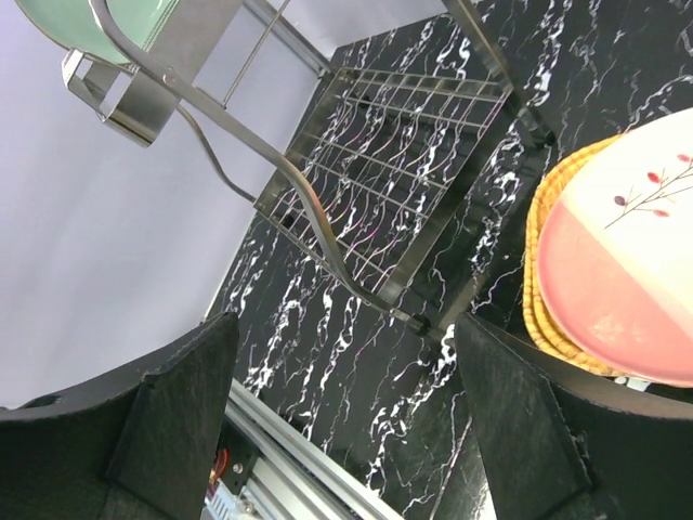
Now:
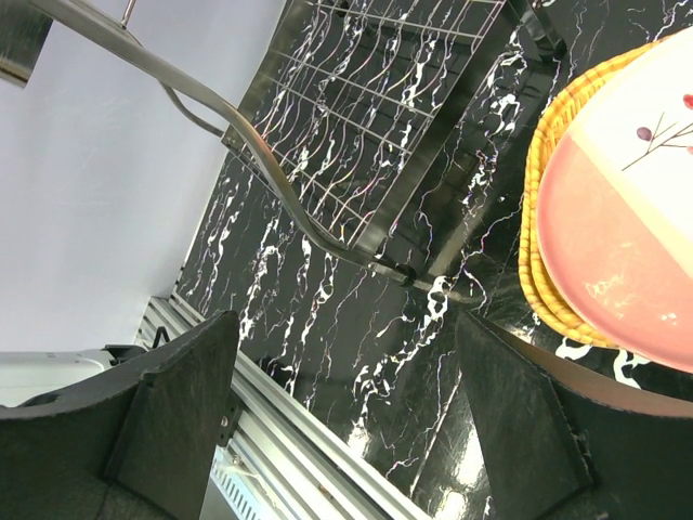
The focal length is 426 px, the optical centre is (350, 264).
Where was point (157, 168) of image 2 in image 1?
[188, 229]
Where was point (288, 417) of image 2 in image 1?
[303, 463]
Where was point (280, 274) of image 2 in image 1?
[301, 326]
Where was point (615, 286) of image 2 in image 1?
[605, 319]
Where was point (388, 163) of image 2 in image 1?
[405, 227]
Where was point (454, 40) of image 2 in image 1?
[461, 129]
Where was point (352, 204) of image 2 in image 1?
[373, 261]
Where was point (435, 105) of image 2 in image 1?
[447, 179]
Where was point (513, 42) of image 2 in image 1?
[512, 132]
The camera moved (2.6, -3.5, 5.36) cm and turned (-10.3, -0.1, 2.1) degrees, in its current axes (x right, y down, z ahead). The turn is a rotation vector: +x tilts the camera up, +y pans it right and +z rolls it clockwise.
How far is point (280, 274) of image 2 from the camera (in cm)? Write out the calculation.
In image 1: (301, 326)
Lens distortion: small
With the camera's turn undone = (301, 326) rotated by (10.3, 0.1, -2.1) degrees = (303, 251)
Shift in x = 303 − 280 = 23 px
Pixels from centre = 303 − 350 = -47 px
Depth = (focal length × move right − pixels from centre × move ahead) ÷ shift = (426 × 2.6 − (-47) × 5.36) ÷ 23 = (1107.6 − (-251.92)) ÷ 23 = 1359.52 ÷ 23 = 59.1 cm
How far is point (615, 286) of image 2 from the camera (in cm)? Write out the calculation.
In image 1: (605, 319)
Lens distortion: small
With the camera's turn undone = (605, 319) rotated by (10.3, 0.1, -2.1) degrees = (605, 233)
Shift in y = 233 − 286 = -53 px
Pixels from centre = 233 − 264 = -31 px
Depth = (focal length × move down − pixels from centre × move ahead) ÷ shift = (426 × (-3.5) − (-31) × 5.36) ÷ (-53) = (-1491 − (-166.16)) ÷ (-53) = -1324.84 ÷ (-53) = 25.0 cm
